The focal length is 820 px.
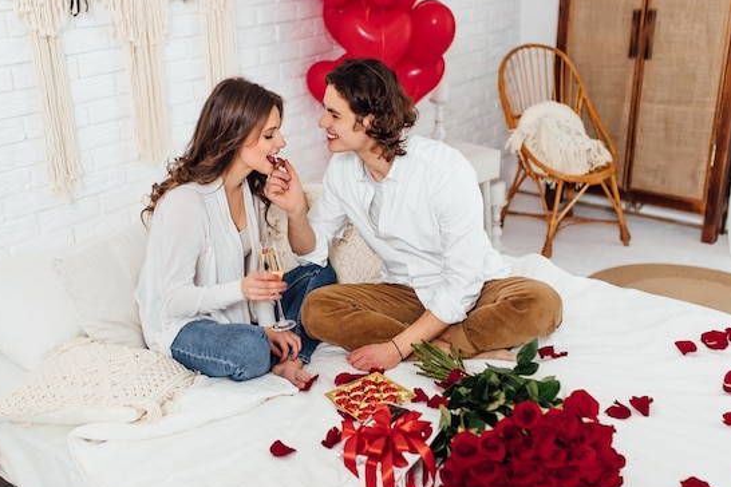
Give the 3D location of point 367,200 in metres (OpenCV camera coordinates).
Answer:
(0.01, -0.12, 2.31)

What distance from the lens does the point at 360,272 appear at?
2.53 meters

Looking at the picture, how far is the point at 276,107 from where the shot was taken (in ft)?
7.03

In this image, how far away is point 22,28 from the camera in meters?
2.28

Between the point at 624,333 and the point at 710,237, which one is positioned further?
the point at 710,237

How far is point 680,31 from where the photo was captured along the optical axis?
3720 millimetres

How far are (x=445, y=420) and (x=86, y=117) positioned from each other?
150 cm

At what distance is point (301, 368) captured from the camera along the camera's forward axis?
7.17ft

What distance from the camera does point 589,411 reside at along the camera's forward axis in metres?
1.63

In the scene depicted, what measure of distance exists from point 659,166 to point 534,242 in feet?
2.31

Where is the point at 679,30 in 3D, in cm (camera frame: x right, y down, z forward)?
(142, -96, 372)

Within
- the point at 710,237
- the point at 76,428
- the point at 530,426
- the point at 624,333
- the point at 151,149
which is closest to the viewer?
the point at 530,426

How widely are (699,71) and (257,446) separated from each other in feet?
9.37

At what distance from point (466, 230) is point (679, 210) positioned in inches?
87.5

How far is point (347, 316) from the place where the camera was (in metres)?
2.22

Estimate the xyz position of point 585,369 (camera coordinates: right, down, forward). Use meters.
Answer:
(0.56, 0.32, 2.09)

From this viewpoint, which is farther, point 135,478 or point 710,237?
point 710,237

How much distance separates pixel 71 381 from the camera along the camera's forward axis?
1987 millimetres

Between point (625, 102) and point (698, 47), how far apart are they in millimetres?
426

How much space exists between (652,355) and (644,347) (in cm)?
4

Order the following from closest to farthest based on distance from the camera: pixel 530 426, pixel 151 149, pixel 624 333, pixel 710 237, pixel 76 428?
1. pixel 530 426
2. pixel 76 428
3. pixel 624 333
4. pixel 151 149
5. pixel 710 237

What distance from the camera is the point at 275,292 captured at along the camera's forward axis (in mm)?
1999

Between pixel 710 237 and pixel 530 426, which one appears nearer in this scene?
pixel 530 426
